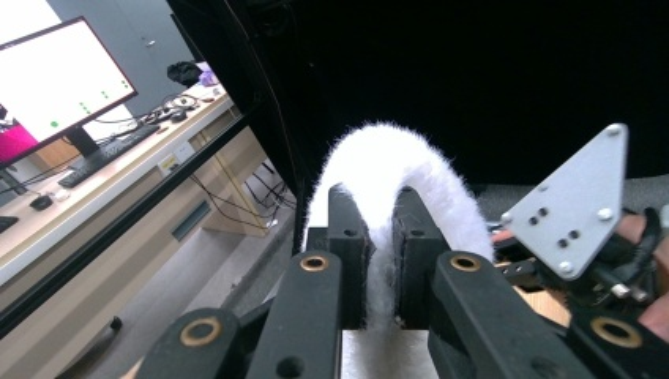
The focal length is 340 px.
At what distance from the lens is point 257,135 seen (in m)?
1.475

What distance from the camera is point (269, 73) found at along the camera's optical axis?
1.387 m

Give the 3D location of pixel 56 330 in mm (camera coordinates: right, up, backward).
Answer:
(-918, -464, -1119)

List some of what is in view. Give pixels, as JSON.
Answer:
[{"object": "white fabric", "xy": [395, 166]}]

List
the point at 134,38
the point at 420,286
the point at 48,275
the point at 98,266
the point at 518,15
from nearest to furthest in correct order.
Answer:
1. the point at 420,286
2. the point at 48,275
3. the point at 518,15
4. the point at 98,266
5. the point at 134,38

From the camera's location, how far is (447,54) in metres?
1.190

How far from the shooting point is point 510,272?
250mm

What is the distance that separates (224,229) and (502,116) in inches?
60.73

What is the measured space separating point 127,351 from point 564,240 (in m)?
1.853

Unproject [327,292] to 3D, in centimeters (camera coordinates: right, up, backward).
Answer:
(-0.1, -1.9, -6.3)

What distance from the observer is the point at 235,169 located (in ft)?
5.651

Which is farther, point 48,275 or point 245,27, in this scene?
point 245,27

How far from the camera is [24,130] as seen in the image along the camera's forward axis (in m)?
1.281

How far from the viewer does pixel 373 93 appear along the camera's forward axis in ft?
4.728

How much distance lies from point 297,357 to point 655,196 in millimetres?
1546

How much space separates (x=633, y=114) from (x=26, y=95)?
2.113 m

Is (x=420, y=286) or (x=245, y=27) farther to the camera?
(x=245, y=27)

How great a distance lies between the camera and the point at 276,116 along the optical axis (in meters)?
1.461
